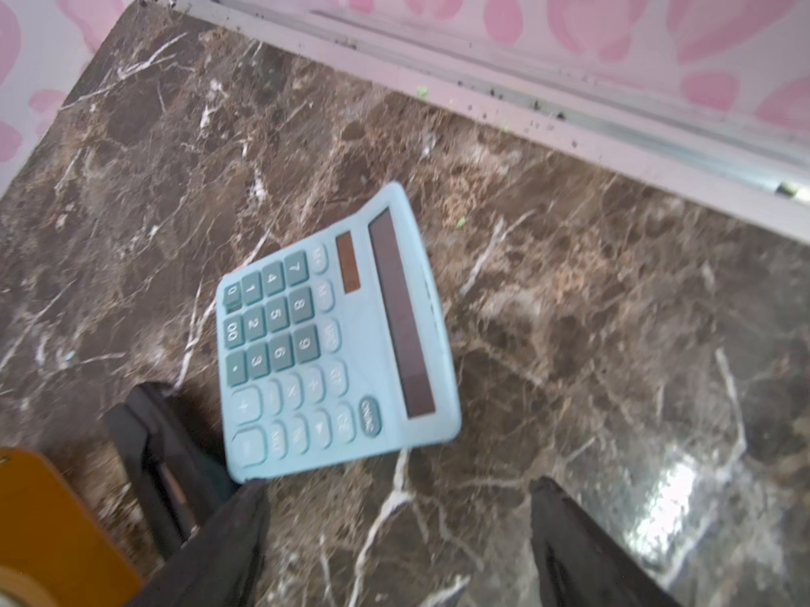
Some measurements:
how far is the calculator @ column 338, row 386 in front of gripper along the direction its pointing Something like 7.3 cm.
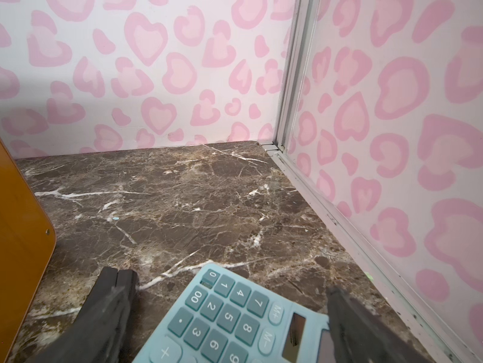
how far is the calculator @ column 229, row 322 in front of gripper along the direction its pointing Something like 3.5 cm.
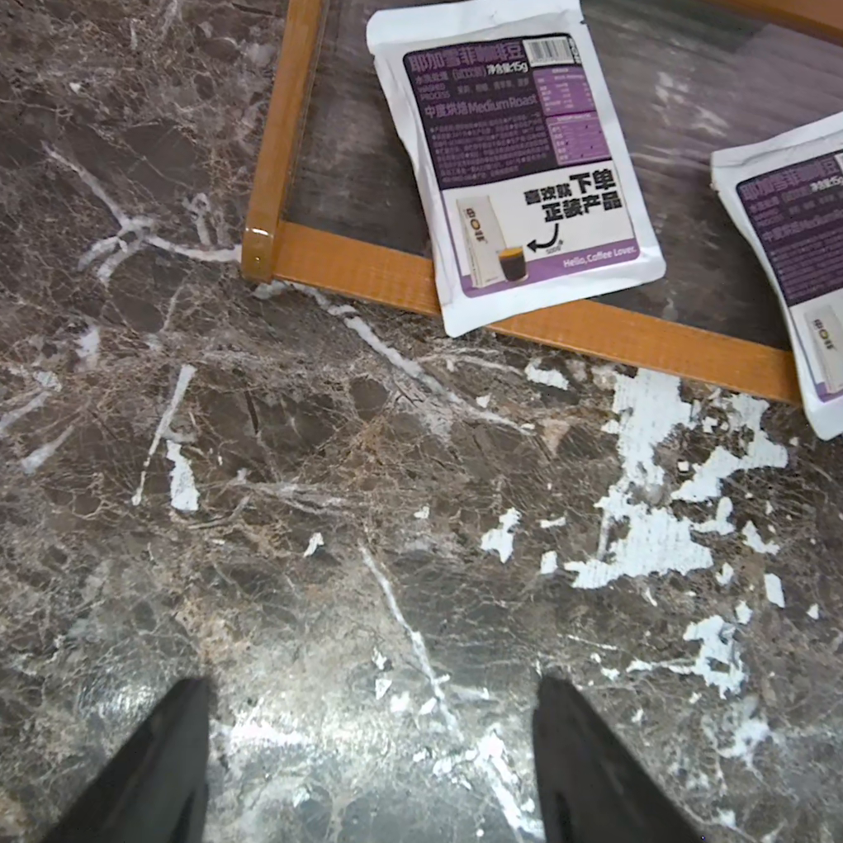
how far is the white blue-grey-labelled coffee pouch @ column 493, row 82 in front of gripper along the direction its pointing Something like 19.0 cm.
